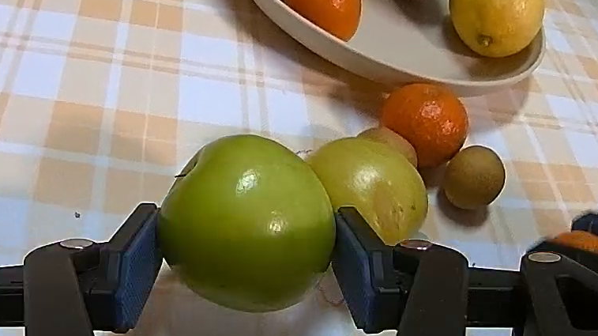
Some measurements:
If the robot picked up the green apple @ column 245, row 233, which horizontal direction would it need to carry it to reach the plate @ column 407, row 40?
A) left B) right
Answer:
B
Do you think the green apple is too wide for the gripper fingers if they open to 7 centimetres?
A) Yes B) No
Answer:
B
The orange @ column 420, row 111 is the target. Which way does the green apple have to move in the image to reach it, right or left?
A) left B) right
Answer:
B
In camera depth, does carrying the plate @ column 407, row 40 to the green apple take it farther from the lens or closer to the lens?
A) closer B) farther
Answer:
A
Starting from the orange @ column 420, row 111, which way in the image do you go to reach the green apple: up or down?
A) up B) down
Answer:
B
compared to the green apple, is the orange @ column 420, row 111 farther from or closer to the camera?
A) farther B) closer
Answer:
A
